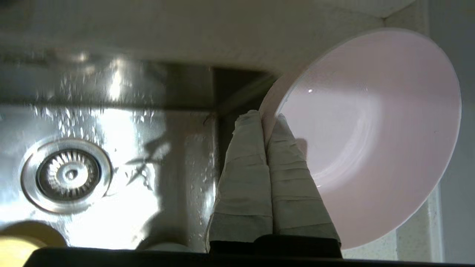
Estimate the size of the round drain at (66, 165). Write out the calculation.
Physical span ≈ 11.3 cm
Opposite edges: (66, 139), (66, 212)
Apparent span = 212 − 139 = 73 px
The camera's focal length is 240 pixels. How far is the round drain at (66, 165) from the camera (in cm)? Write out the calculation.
Distance = focal length × physical span / apparent span = 240 × 11.3 / 73 = 37.2 cm
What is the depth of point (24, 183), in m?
0.349
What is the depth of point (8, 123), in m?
0.344
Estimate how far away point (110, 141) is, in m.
0.393
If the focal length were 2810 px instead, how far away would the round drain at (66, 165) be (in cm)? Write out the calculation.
Distance = focal length × physical span / apparent span = 2810 × 11.3 / 73 = 435.0 cm
